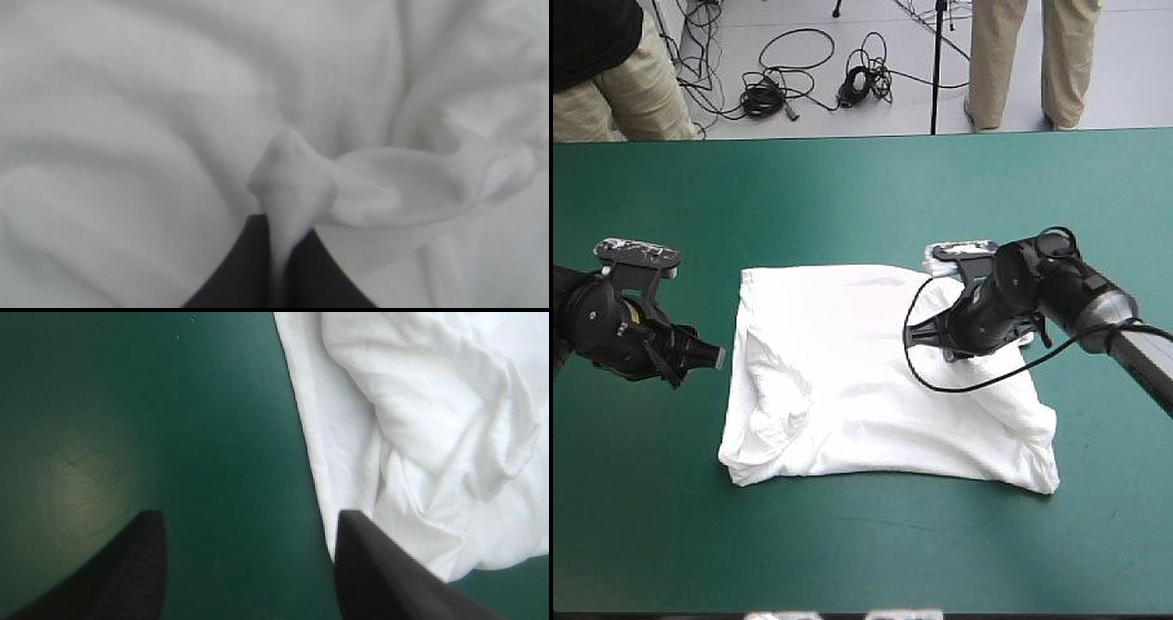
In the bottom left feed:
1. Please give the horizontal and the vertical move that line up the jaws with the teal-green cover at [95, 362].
9.2 centimetres to the left, then 0.8 centimetres up
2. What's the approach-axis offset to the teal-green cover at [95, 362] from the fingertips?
16.9 centimetres
